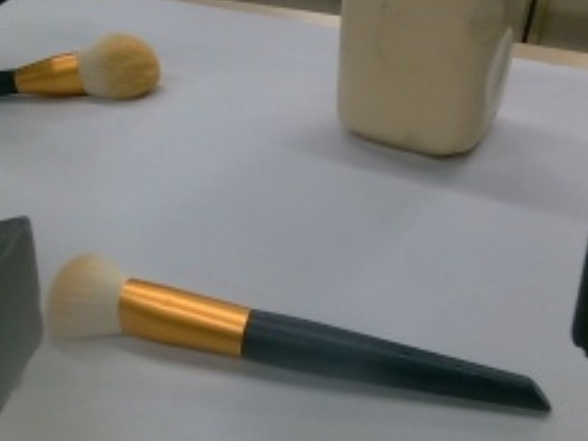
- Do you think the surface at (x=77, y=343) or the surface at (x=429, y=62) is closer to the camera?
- the surface at (x=77, y=343)
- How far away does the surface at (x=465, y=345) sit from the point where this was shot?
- about 20.2 cm
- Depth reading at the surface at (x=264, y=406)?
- about 18.0 cm
